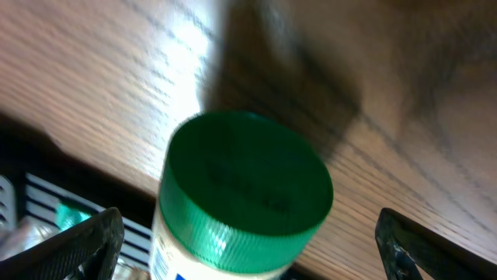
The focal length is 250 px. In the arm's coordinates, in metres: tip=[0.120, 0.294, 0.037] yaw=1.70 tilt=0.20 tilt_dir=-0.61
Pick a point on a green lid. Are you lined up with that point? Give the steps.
Green lid: at (245, 195)
Where the gripper would land: (245, 231)
Gap right in the picture ≈ 0.000 m
Gap up in the picture ≈ 0.020 m
Picture right, in the arm's axes = (cos(yaw), sin(yaw)) = (cos(1.70), sin(1.70)) = (-0.129, 0.992)
Picture up, in the arm's axes = (-sin(yaw), cos(yaw)) = (-0.992, -0.129)
Move = gap right · picture right + gap up · picture up = 0.000 · (-0.129, 0.992) + 0.020 · (-0.992, -0.129) = (-0.020, -0.003) m
New position = tip + move = (0.120, 0.294) + (-0.020, -0.003) = (0.100, 0.291) m
Length of the move = √((-0.020)² + (-0.003)²) = 0.02022 m
Lined up (within 0.02 m)? 0.02022 ≥ 0.02, so no
